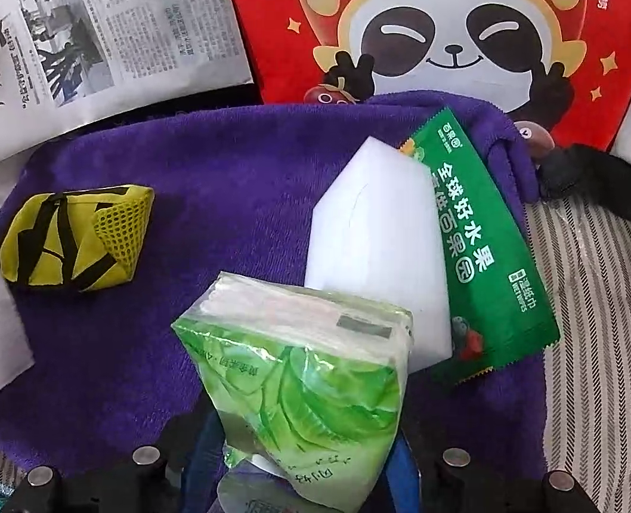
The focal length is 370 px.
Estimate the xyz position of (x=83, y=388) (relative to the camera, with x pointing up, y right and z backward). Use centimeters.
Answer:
(-6.3, -11.7, -14.8)

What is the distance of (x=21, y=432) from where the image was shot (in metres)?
0.130

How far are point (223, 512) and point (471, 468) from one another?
7.2 centimetres

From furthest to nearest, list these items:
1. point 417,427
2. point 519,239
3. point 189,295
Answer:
point 189,295 → point 519,239 → point 417,427

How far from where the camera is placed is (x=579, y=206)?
0.178m

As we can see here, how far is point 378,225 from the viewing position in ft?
0.392

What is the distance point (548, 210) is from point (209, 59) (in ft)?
0.705

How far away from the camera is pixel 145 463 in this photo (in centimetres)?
6.5

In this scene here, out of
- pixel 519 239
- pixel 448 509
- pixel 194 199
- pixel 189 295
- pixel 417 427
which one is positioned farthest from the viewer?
pixel 194 199

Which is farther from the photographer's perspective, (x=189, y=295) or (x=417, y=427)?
(x=189, y=295)

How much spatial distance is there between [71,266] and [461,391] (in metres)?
0.198

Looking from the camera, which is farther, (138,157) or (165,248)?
(138,157)

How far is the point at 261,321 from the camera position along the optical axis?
0.251 ft

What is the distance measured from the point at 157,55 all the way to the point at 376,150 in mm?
155

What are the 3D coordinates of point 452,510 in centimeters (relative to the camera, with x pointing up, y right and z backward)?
(-5.1, 2.9, -5.9)

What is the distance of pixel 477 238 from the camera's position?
0.434 ft

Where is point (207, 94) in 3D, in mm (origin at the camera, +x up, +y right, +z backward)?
(106, -68, -213)

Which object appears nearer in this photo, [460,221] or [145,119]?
[460,221]

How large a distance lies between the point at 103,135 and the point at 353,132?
0.174m

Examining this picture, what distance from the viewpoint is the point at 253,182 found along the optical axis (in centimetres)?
20.7

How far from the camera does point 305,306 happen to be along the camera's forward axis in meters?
0.080

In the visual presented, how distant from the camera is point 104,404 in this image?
0.469 feet

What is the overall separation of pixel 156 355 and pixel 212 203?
0.091 meters
